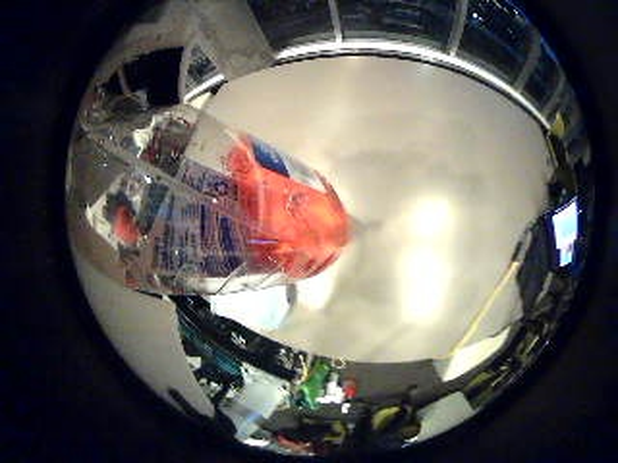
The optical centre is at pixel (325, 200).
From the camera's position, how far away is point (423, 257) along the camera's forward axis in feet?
0.804

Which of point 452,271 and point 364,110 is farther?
point 364,110

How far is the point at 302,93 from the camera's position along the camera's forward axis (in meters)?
0.414

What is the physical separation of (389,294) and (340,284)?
99 millimetres

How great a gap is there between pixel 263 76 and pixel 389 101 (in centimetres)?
55.0

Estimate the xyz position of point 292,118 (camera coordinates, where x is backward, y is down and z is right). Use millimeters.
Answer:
(-390, -218, -107)

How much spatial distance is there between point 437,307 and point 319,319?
0.832ft

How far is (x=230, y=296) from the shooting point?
0.275 m

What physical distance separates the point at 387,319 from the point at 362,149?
0.376 m

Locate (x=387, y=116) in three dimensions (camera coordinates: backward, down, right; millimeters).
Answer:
(-341, -202, 152)

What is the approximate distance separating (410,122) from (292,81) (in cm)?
42.9

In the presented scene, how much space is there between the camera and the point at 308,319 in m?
0.248

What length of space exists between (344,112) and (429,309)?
0.516 meters

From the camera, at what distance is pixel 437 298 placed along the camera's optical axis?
212 millimetres

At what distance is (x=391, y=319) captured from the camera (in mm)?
220

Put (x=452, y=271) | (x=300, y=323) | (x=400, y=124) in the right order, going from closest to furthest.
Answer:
(x=452, y=271) < (x=300, y=323) < (x=400, y=124)

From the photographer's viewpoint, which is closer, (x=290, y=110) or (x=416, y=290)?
(x=416, y=290)

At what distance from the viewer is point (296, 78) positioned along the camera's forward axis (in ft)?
1.466

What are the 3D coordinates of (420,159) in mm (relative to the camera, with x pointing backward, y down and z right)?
(-300, -79, 210)

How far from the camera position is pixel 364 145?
330 mm

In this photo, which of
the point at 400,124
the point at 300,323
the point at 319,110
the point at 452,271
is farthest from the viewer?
the point at 319,110

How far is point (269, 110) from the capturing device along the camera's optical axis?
42.0cm

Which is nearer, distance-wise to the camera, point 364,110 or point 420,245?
point 420,245
